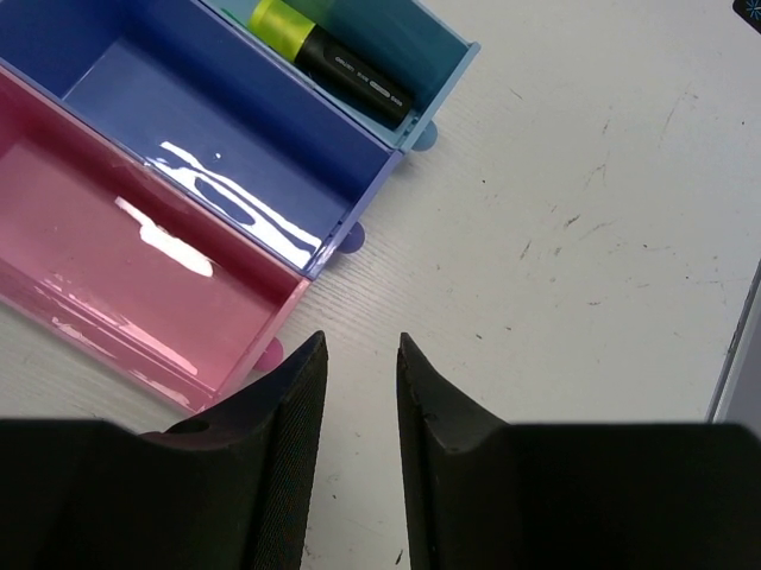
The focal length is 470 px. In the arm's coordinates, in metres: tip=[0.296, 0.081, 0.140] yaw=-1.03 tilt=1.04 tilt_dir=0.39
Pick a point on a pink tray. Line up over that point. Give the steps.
Pink tray: pixel (123, 266)
Where the gripper would land: (314, 348)
Error right in the image ≈ -0.104 m
Error up in the image ≈ 0.042 m
Image right, in the arm's axes = (cos(yaw), sin(yaw)) = (cos(-1.03), sin(-1.03)) = (0.515, -0.857)
Image up, in the arm's axes = (-sin(yaw), cos(yaw)) = (0.857, 0.515)
Move = error right × image right + error up × image up = -0.104 × (0.515, -0.857) + 0.042 × (0.857, 0.515) = (-0.018, 0.111) m
Goal = tip + move = (0.296, 0.081) + (-0.018, 0.111) = (0.278, 0.192) m
Length of the move = √((-0.018)² + 0.111²) = 0.112 m
Lined up before moving (within 0.02 m)? 0.112 ≥ 0.02, so no
